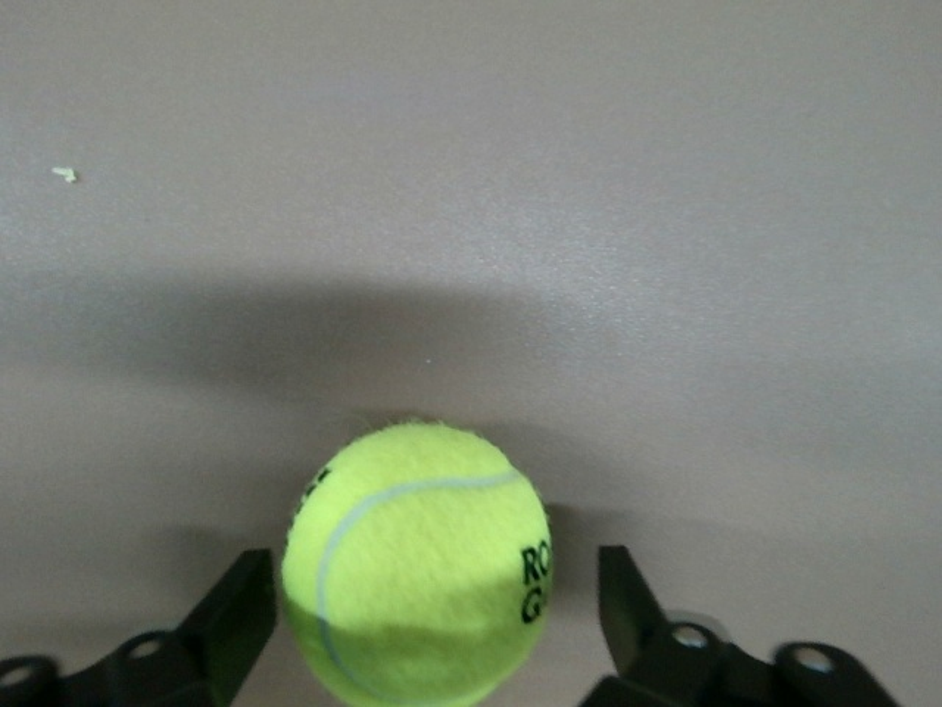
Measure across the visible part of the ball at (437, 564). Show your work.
True span ≈ 6.6 cm
Opposite edges: (283, 564), (551, 564)
Apparent span = 551 - 283 = 268 px
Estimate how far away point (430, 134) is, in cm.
16.9
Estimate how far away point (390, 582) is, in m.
0.127
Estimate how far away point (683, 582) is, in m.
0.184
